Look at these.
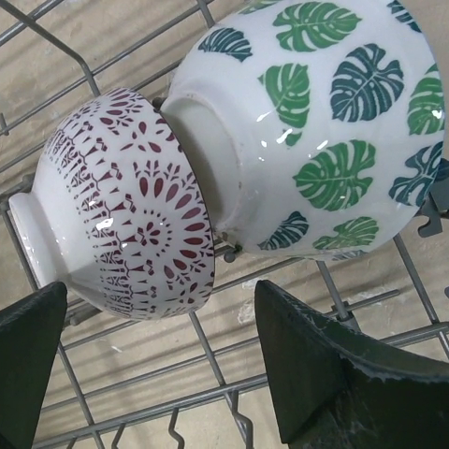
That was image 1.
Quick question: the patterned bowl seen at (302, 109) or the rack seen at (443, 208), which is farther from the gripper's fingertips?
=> The rack
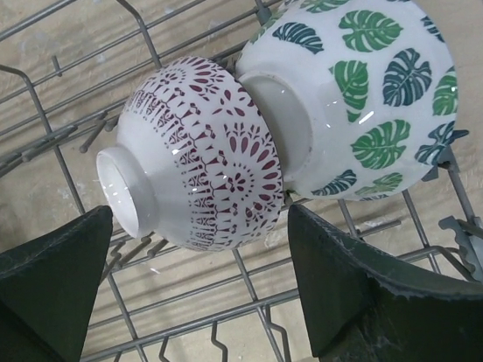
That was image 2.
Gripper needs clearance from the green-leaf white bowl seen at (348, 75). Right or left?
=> Left
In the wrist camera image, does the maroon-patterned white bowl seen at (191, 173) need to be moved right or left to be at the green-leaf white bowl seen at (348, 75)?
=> Right
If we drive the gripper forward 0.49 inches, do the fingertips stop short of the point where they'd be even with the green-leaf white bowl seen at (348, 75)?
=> Yes
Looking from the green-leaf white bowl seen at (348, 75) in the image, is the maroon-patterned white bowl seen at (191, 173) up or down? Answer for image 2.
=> Down
